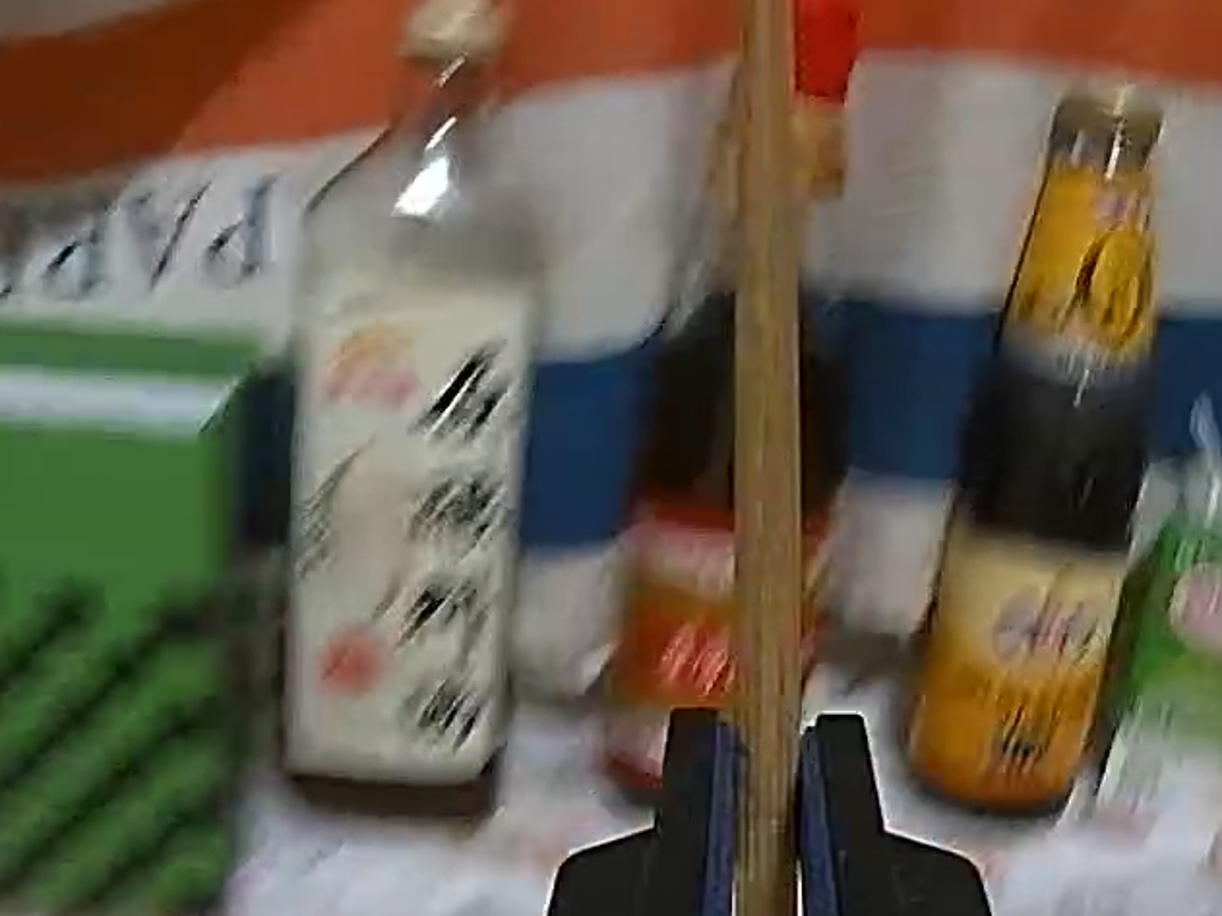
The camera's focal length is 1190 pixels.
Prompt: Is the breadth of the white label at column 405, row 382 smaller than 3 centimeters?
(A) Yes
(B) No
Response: (B) No

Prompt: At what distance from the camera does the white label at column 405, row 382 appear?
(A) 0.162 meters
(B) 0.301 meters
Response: (B) 0.301 meters

